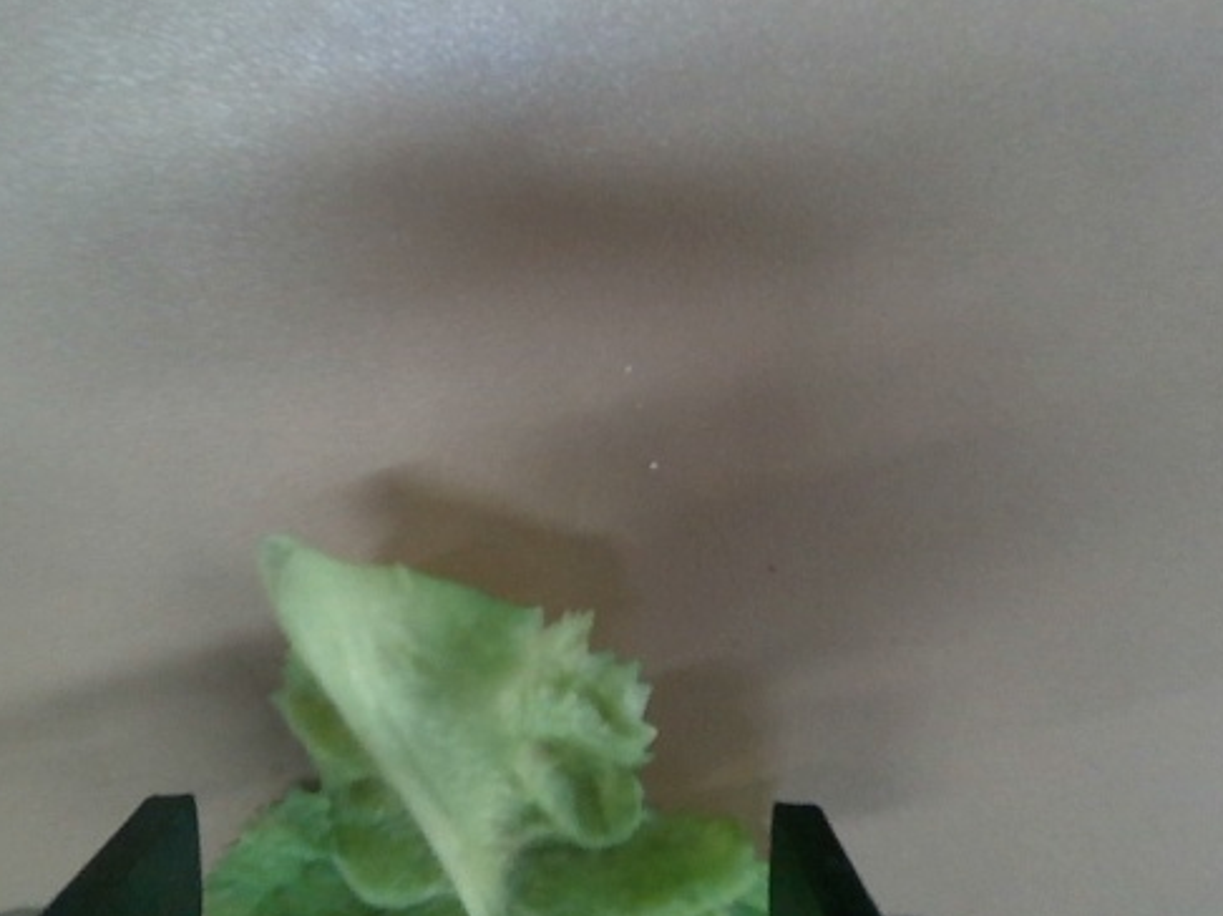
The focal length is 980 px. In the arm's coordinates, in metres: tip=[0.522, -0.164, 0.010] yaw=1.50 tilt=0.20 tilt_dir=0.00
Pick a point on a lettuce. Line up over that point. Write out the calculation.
Lettuce: at (476, 871)
Going straight down, the gripper lands at: (493, 827)
Error right in the picture ≈ -0.003 m
Error up in the picture ≈ -0.004 m
Picture right, in the arm's axes = (cos(yaw), sin(yaw)) = (cos(1.50), sin(1.50)) = (0.071, 0.997)
Picture up, in the arm's axes = (-sin(yaw), cos(yaw)) = (-0.997, 0.071)
Move = error right × picture right + error up × picture up = -0.003 × (0.071, 0.997) + (-0.004) × (-0.997, 0.071) = (0.004, -0.003) m
Goal = tip + move = (0.522, -0.164) + (0.004, -0.003) = (0.526, -0.167) m
Distance to move = √(0.004² + (-0.003)²) = 0.005 m
Lined up before moving (within 0.02 m)? 0.005 < 0.02, so yes
